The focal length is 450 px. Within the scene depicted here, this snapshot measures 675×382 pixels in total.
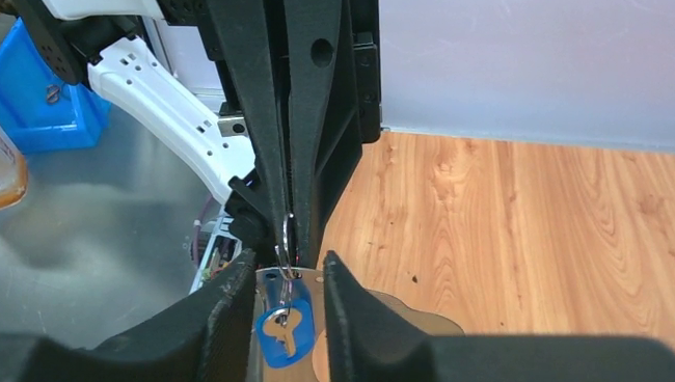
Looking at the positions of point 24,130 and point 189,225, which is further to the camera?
point 24,130

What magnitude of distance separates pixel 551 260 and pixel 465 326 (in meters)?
0.15

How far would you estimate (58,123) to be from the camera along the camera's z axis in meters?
0.71

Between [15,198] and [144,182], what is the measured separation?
0.602 ft

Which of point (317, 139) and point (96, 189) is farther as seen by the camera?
point (96, 189)

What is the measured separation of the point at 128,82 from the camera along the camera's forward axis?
0.44 metres

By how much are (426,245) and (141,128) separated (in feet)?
1.60

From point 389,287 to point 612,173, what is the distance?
0.37 meters

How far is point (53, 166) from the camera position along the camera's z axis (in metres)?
0.66

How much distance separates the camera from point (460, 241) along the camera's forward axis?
57.6 centimetres

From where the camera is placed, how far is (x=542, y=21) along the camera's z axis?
0.61 meters

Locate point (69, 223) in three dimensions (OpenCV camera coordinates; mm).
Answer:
(-372, 45, 590)

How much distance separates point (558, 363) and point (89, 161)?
0.75 meters

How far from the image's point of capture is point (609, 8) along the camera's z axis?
0.59 m

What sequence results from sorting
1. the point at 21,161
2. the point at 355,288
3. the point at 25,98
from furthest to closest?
the point at 25,98
the point at 21,161
the point at 355,288

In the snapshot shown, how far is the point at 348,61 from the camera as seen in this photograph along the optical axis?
0.18 meters

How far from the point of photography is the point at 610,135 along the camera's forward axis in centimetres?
73.1

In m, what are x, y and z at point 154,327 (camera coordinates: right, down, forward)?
(-0.034, 0.026, 0.081)

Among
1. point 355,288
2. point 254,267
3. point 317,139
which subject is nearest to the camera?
point 355,288

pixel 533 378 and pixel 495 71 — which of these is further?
pixel 495 71

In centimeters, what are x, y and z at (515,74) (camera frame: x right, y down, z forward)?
(25.9, -17.0, 67.4)

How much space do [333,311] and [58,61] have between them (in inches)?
18.19

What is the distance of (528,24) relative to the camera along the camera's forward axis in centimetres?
61.9
